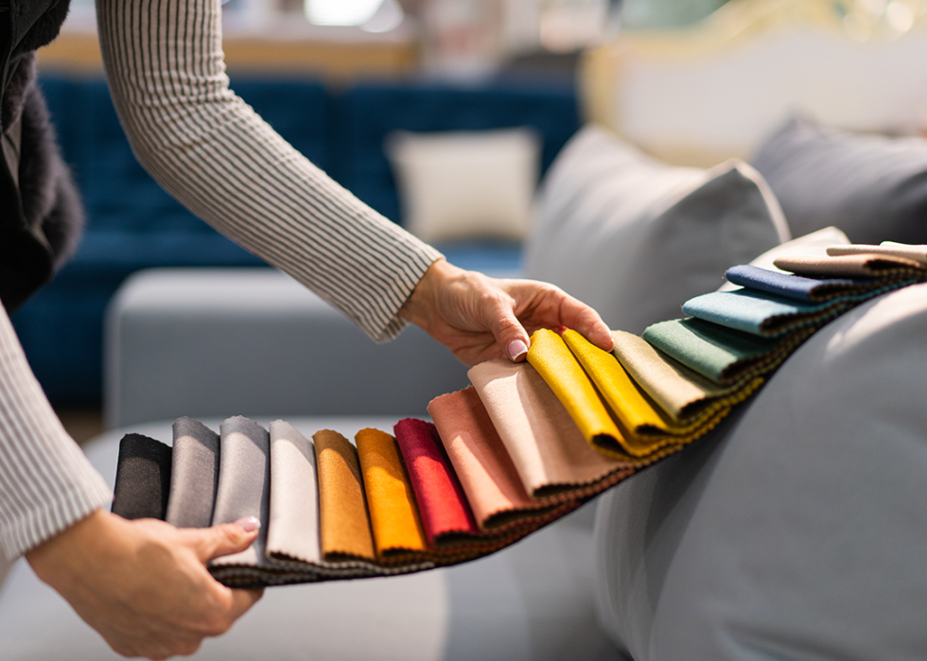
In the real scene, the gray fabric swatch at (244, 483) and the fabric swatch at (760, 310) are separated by 36 cm, point to point.
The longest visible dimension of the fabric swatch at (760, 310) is 11 cm.
